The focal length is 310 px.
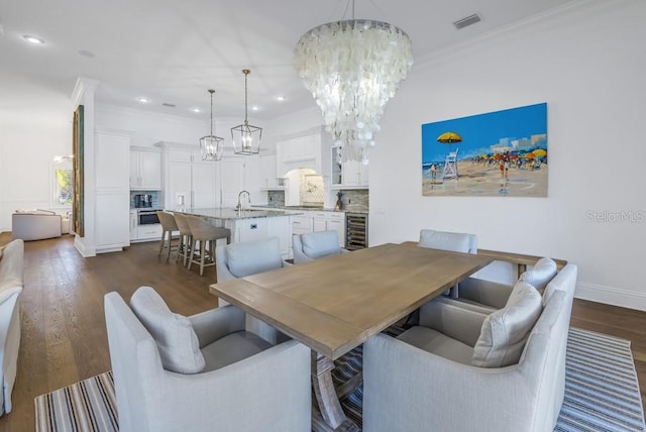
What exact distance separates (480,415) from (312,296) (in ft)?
2.61

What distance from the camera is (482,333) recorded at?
1.10 m

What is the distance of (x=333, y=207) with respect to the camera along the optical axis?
21.0 ft

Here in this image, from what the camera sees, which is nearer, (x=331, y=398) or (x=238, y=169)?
(x=331, y=398)

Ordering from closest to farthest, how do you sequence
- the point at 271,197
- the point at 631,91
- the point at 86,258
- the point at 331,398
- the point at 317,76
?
the point at 331,398 → the point at 317,76 → the point at 631,91 → the point at 86,258 → the point at 271,197

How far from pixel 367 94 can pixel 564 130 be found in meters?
2.44

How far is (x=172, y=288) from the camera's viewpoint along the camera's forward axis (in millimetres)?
3814

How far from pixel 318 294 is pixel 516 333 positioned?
0.83 metres

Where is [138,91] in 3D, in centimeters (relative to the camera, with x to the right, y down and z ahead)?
(-340, -230, 569)

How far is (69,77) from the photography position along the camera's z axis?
512 cm

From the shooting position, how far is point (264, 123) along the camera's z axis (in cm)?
813

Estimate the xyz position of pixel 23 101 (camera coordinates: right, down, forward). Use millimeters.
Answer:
(-6288, -2407, 6484)

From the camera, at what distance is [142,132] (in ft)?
23.2

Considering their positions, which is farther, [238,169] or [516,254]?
[238,169]

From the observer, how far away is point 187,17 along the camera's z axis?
3344mm

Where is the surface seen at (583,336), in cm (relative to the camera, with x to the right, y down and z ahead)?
(214, 99, 253)

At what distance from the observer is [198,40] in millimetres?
3832

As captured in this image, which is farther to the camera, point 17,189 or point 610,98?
point 17,189

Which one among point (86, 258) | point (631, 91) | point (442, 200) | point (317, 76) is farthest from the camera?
point (86, 258)

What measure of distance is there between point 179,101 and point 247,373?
6.46 m

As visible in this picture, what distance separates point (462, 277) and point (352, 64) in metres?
1.65

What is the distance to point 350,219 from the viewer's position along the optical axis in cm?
564

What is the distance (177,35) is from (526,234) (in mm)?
4787
